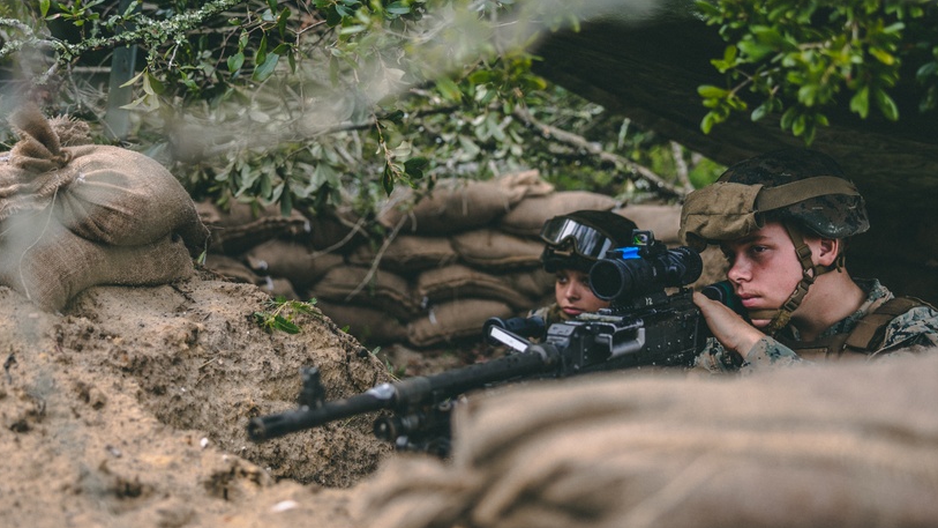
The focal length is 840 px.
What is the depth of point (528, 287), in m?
5.69
